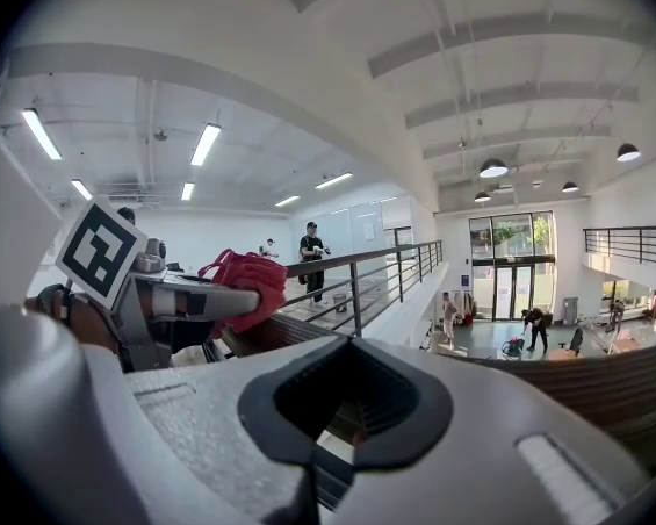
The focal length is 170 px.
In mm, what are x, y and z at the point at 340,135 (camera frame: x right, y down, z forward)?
(91, -1155, 1367)

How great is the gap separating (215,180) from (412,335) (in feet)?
21.100

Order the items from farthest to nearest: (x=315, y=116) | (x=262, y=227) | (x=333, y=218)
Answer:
(x=262, y=227) → (x=333, y=218) → (x=315, y=116)

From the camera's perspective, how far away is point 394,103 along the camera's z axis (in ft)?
7.670

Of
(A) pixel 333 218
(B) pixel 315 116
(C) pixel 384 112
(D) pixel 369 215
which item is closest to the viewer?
(B) pixel 315 116

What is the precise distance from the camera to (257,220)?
636.9 centimetres

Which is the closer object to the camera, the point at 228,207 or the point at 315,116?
the point at 315,116

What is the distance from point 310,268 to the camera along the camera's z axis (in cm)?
124.8

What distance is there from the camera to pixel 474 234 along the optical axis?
531.5 centimetres

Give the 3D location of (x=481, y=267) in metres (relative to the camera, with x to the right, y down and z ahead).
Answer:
(5.884, 0.283, 5.293)

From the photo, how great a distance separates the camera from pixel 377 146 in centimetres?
186.1

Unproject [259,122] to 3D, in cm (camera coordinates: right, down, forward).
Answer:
(-137.2, -260.2, 269.1)

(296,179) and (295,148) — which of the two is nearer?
(295,148)

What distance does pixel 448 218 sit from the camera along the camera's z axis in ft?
18.888

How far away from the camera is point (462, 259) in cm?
561.2

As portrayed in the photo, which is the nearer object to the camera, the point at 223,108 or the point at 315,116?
the point at 315,116

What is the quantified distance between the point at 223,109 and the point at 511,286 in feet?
32.062

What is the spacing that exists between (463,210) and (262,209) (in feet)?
24.357

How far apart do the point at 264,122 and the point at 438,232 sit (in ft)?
22.109

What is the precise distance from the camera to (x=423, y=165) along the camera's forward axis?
3.852 meters

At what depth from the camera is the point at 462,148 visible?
308.1cm

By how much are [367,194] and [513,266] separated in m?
6.237

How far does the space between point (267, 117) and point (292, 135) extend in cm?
73.0
